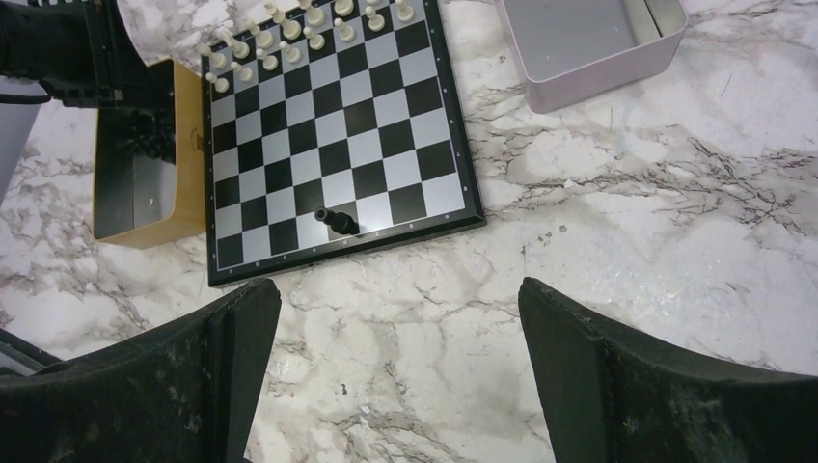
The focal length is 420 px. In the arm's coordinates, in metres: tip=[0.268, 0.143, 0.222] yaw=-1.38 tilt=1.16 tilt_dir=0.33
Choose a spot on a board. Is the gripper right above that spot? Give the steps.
Board: at (336, 134)
Where the gripper would land: (487, 319)
Offset right in the image: about -0.130 m
Offset up in the image: about 0.176 m
Image right, in the arm's axes = (cos(yaw), sin(yaw)) = (cos(-1.38), sin(-1.38)) = (0.190, -0.982)
Image up, in the arm's axes = (-sin(yaw), cos(yaw)) = (0.982, 0.190)
Move = offset right * image right + offset up * image up = -0.130 * (0.190, -0.982) + 0.176 * (0.982, 0.190) = (0.148, 0.161) m
Goal = tip + move = (0.268, 0.143) + (0.148, 0.161) = (0.416, 0.304) m
Length of the move = sqrt(0.148^2 + 0.161^2) = 0.219 m
Lined up (within 0.02 m)? 0.219 >= 0.02, so no
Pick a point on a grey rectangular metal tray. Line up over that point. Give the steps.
Grey rectangular metal tray: at (588, 45)
Where the gripper would land: (487, 319)
Offset right in the image: about 0.102 m
Offset up in the image: about 0.226 m
Image right, in the arm's axes = (cos(yaw), sin(yaw)) = (cos(-1.38), sin(-1.38)) = (0.190, -0.982)
Image up, in the arm's axes = (-sin(yaw), cos(yaw)) = (0.982, 0.190)
Move = offset right * image right + offset up * image up = 0.102 * (0.190, -0.982) + 0.226 * (0.982, 0.190) = (0.241, -0.057) m
Goal = tip + move = (0.268, 0.143) + (0.241, -0.057) = (0.509, 0.086) m
Length of the move = sqrt(0.241^2 + (-0.057)^2) = 0.248 m
Already lined up (within 0.02 m)? 0.248 >= 0.02, so no
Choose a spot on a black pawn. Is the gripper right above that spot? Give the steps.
Black pawn: at (339, 221)
Where the gripper would land: (487, 319)
Offset right in the image: about -0.122 m
Offset up in the image: about 0.088 m
Image right, in the arm's axes = (cos(yaw), sin(yaw)) = (cos(-1.38), sin(-1.38)) = (0.190, -0.982)
Image up, in the arm's axes = (-sin(yaw), cos(yaw)) = (0.982, 0.190)
Move = offset right * image right + offset up * image up = -0.122 * (0.190, -0.982) + 0.088 * (0.982, 0.190) = (0.063, 0.137) m
Goal = tip + move = (0.268, 0.143) + (0.063, 0.137) = (0.331, 0.280) m
Length of the move = sqrt(0.063^2 + 0.137^2) = 0.151 m
Lined up (within 0.02 m)? 0.151 >= 0.02, so no
